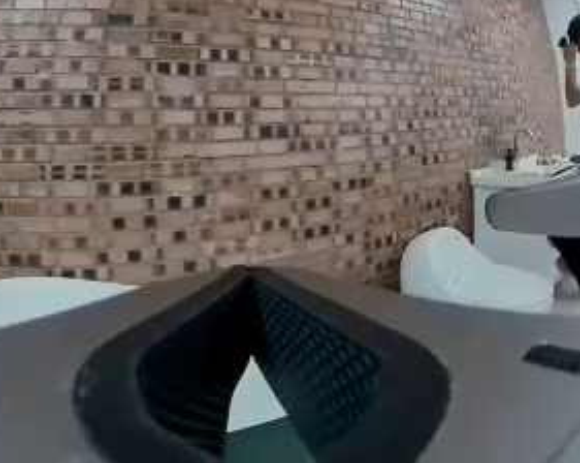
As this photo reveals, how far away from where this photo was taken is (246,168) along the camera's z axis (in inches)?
45.84

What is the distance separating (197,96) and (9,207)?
78.0cm

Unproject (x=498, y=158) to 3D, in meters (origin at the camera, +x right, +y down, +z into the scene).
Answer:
(1.425, -0.394, 1.953)

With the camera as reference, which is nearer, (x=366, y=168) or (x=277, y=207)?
(x=277, y=207)

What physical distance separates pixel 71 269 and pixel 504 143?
8.385 ft

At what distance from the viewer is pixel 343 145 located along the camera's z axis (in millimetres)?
1342

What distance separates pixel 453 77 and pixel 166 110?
63.48 inches

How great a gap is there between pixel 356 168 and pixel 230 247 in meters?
0.648

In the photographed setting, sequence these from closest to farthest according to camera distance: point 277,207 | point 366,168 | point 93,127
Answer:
point 93,127
point 277,207
point 366,168

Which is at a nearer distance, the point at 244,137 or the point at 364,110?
the point at 244,137

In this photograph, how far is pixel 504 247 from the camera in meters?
1.720

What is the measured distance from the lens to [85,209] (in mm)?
947

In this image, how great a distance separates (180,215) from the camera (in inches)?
43.35

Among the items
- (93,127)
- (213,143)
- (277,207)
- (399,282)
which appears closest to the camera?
(93,127)

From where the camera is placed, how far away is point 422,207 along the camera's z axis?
1654 millimetres

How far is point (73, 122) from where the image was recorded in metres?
0.847

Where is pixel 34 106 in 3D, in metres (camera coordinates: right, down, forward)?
(-0.851, -0.350, 0.771)

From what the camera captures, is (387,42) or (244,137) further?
(387,42)

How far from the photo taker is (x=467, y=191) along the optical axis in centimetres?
182.7

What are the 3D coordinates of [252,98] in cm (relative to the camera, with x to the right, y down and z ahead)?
(-13.5, -49.8, 110.3)

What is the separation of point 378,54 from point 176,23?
970mm

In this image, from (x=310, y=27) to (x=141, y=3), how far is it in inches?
28.34

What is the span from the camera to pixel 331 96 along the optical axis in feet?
4.122
